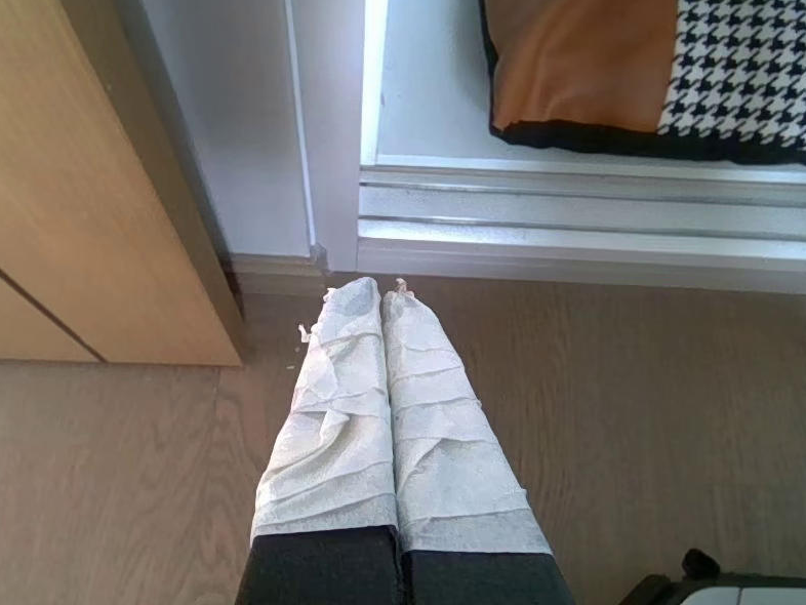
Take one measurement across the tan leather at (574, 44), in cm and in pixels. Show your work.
Actual span ≈ 17.1 cm
Edges: (493, 44), (674, 44)
Span in the image = 674 - 493 = 181 px
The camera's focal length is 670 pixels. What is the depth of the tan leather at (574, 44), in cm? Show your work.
Depth = focal length · actual span / span in the image = 670 · 17.1 / 181 = 63.3 cm
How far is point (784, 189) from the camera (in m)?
0.735
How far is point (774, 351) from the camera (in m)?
0.754
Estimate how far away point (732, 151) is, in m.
0.674
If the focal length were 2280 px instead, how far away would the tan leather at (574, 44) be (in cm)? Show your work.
Depth = focal length · actual span / span in the image = 2280 · 17.1 / 181 = 215.4 cm
